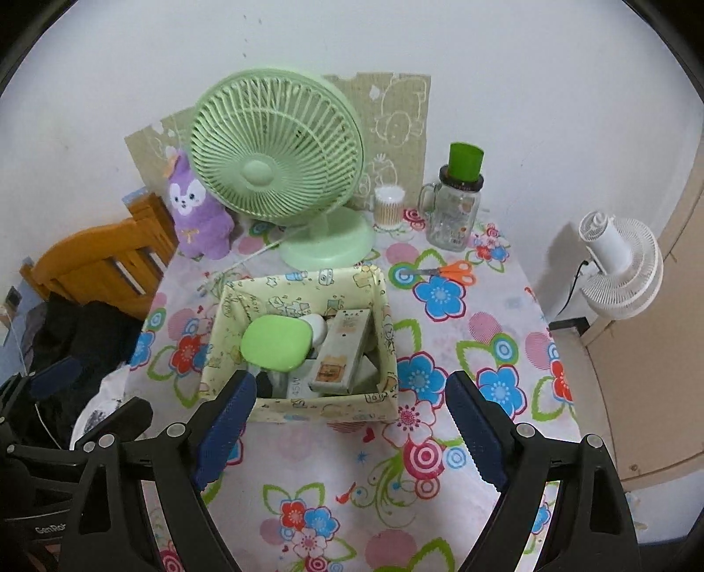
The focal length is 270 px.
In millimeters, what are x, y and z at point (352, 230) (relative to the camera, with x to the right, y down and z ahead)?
(4, -125, 471)

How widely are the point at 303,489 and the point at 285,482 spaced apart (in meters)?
0.023

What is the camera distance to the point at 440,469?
25.8cm

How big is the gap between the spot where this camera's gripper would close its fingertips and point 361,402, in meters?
0.108

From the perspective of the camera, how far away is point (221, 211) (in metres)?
0.451

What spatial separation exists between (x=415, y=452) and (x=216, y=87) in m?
0.454

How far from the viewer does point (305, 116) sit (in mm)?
207

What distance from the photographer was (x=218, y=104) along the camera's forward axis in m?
0.196

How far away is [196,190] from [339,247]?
0.929ft

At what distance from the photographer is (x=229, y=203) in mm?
328

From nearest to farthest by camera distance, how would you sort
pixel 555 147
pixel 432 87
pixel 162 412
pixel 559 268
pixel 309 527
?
pixel 309 527, pixel 162 412, pixel 432 87, pixel 555 147, pixel 559 268

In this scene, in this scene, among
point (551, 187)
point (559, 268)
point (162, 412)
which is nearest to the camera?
point (162, 412)

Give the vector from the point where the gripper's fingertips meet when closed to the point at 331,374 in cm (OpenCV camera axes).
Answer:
(-1.9, 3.7, 13.7)

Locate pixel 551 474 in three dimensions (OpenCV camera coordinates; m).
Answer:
(0.063, 0.054, 0.054)

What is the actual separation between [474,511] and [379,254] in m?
0.417

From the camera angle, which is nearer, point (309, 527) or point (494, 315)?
point (309, 527)

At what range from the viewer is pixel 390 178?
494 mm

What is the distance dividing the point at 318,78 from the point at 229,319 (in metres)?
0.284

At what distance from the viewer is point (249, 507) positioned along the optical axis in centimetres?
23.9

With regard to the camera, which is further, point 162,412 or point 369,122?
point 369,122

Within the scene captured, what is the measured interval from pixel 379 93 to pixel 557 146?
413mm

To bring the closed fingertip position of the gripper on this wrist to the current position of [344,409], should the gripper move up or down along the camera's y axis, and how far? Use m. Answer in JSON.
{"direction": "down", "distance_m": 0.061}

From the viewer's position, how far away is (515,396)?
0.977ft

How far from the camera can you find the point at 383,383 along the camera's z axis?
0.841ft

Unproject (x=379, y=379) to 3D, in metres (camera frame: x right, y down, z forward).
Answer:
(0.034, 0.089, 0.298)

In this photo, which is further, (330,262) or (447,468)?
(330,262)

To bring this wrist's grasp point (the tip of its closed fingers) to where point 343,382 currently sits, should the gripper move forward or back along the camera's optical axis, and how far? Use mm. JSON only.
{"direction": "forward", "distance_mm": 126}
